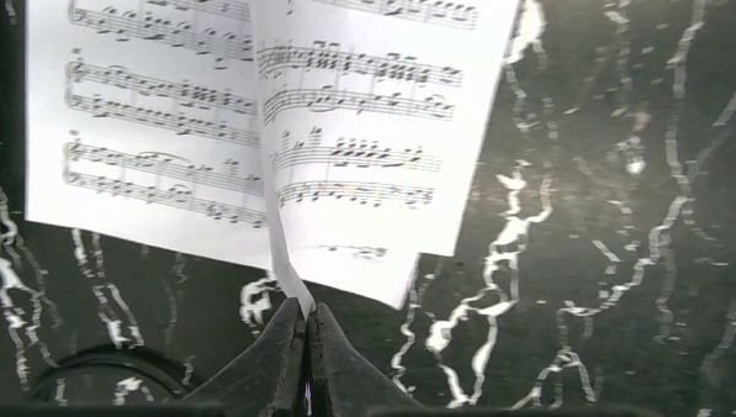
1. Quick one: depth of the point at x=687, y=12? Measure in centimeters.
24.7
2. Quick one: depth of the point at x=731, y=33? Measure in centimeters.
24.9
3. Quick one: depth of the point at x=365, y=286? Measure in centimeters.
28.6
4. Quick one: depth of the point at x=577, y=119? Measure in centimeters.
26.2
5. Quick one: depth of the point at x=525, y=399? Measure in centimeters.
31.6
6. Quick one: depth of the point at x=158, y=1? Measure in centimeters.
24.3
